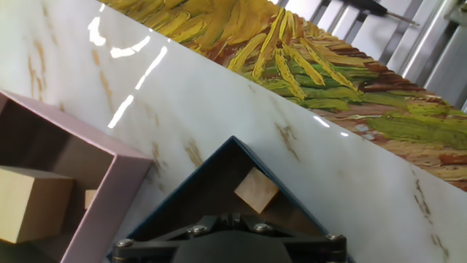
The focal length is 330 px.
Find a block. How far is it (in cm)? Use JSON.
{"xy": [257, 190], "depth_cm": 29.6}
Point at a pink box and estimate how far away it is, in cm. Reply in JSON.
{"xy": [52, 143], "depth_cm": 37.2}
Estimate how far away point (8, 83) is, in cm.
39.7
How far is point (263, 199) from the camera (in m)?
0.293
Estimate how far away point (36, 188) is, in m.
0.310
